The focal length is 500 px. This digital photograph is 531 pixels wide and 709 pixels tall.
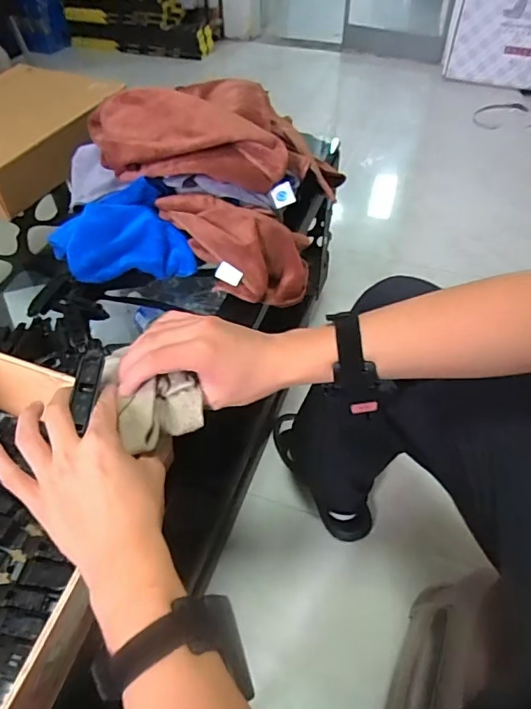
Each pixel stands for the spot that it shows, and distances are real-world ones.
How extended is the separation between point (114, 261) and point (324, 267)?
2.097ft

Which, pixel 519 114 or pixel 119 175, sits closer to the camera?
pixel 119 175

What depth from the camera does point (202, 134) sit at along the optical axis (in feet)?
2.182

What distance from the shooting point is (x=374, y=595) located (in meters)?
0.861

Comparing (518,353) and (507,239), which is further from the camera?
(507,239)

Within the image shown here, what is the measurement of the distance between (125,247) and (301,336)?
353 mm

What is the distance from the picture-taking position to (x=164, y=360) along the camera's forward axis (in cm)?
40.4

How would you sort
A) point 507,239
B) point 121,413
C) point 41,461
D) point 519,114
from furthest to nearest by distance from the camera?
point 519,114 → point 507,239 → point 121,413 → point 41,461

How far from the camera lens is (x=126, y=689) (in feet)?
0.952

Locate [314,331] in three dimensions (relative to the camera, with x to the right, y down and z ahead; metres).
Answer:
(0.043, -0.020, 0.445)

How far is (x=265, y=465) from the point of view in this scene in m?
1.024

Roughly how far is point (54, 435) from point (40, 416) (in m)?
0.033

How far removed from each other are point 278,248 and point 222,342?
1.062 feet

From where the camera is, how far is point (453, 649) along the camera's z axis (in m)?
0.594

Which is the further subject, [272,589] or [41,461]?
[272,589]

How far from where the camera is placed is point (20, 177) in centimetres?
90.8

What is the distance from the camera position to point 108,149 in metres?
0.672

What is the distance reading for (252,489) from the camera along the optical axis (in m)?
0.992

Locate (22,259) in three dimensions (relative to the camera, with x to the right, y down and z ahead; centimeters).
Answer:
(-38.5, -15.0, 79.6)

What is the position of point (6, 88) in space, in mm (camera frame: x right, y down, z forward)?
(-559, -574, 1087)

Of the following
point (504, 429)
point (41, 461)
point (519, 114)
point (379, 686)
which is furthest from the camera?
point (519, 114)

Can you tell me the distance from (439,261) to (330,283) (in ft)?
1.218

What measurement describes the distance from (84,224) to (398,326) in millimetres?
484
